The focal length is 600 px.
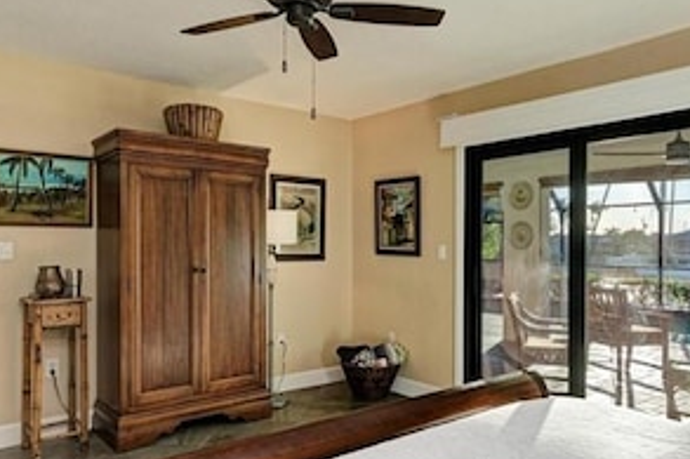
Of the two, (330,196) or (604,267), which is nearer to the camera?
(604,267)

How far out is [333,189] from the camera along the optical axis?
216 inches

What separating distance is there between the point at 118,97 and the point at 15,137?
0.73 metres

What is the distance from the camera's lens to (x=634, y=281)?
3622 mm

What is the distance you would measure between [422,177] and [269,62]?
5.34ft

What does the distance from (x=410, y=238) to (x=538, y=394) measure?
2.59 metres

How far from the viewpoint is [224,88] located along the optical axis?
455 cm

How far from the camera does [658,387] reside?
3525mm

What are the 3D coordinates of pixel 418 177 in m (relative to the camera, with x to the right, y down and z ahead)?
(0.61, -0.43, 4.97)

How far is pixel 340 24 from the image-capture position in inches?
133

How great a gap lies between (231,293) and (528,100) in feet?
8.01

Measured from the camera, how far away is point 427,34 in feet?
11.3

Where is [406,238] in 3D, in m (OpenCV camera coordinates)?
(0.52, 0.08, 5.05)

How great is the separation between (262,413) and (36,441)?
55.7 inches

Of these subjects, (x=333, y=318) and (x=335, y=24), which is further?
(x=333, y=318)

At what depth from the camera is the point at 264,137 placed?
16.4 feet

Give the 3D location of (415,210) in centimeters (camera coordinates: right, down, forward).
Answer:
(60, -15, 498)

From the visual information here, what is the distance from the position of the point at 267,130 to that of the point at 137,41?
1597 mm

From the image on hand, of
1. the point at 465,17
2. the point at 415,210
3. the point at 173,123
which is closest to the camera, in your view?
the point at 465,17

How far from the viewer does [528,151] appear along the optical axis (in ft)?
13.8

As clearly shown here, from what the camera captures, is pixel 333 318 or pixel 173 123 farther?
pixel 333 318

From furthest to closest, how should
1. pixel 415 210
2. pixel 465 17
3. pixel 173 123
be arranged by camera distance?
pixel 415 210 → pixel 173 123 → pixel 465 17

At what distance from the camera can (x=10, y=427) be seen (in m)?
3.74
